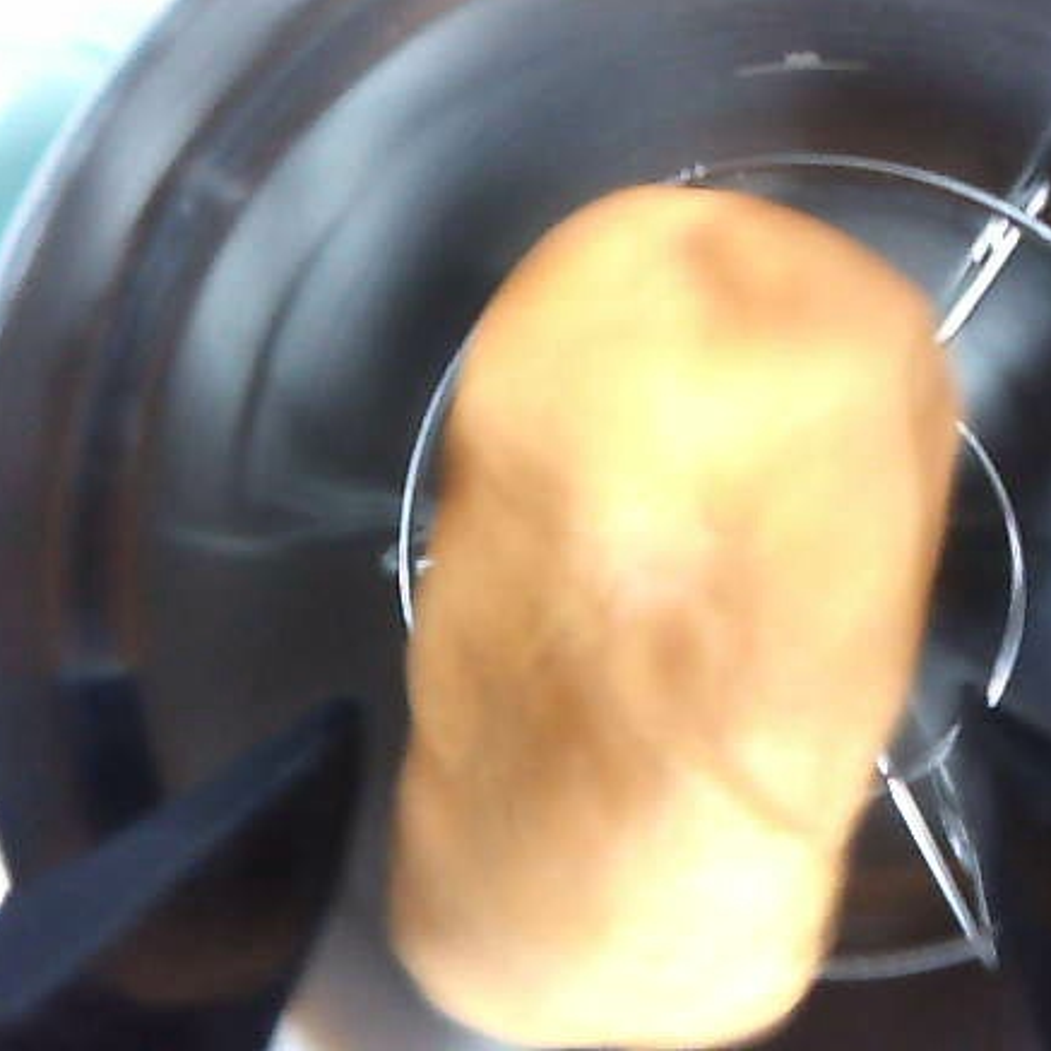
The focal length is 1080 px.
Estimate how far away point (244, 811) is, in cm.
9.5
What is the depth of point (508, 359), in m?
0.099
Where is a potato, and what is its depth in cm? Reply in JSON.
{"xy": [672, 609], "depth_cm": 9.6}
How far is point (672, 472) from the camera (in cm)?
9.5
